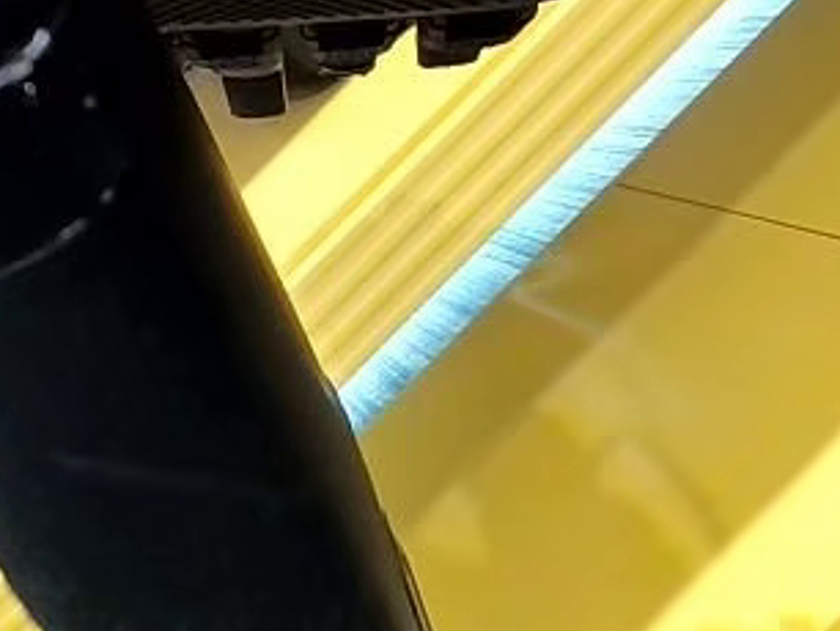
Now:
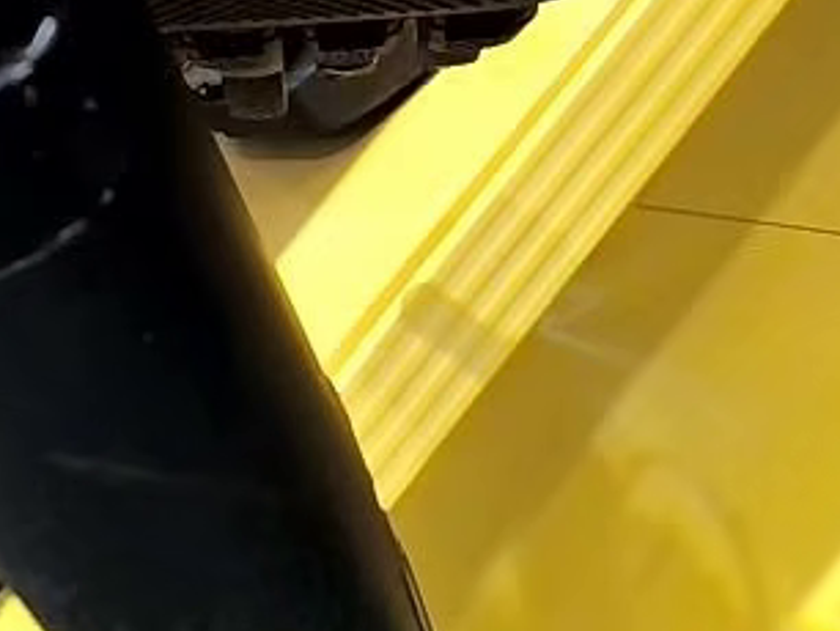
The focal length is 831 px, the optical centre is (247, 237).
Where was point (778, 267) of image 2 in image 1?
[741, 254]
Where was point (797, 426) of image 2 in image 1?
[732, 404]
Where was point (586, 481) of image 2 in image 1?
[530, 438]
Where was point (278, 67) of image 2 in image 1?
on the gripper
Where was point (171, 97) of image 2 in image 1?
on the gripper
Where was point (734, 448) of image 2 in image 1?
[671, 419]
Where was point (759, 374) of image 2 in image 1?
[705, 353]
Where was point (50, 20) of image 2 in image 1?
on the gripper
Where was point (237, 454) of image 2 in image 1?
on the gripper
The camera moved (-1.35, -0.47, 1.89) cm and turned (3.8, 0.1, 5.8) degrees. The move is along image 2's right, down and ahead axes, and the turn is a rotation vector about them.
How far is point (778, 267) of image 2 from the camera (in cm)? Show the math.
Same point in image 1: (741, 254)
Lens distortion: small
With the camera's turn undone = (741, 254) rotated by (-3.8, -0.1, -5.8) degrees = (742, 259)
Shift in x = 742 − 778 = -36 px
Pixels from centre = 742 − 247 = 495 px
Depth = (focal length × move right − pixels from centre × move ahead) ÷ shift = (831 × (-1.35) − 495 × 1.89) ÷ (-36) = (-1121.85 − 935.55) ÷ (-36) = -2057.4 ÷ (-36) = 57.2 cm
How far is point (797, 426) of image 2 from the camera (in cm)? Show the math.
Same point in image 1: (732, 404)
Lens distortion: small
With the camera's turn undone = (732, 404) rotated by (-3.8, -0.1, -5.8) degrees = (754, 411)
Shift in x = 754 − 797 = -43 px
Pixels from centre = 754 − 247 = 507 px
Depth = (focal length × move right − pixels from centre × move ahead) ÷ shift = (831 × (-1.35) − 507 × 1.89) ÷ (-43) = (-1121.85 − 958.23) ÷ (-43) = -2080.08 ÷ (-43) = 48.4 cm
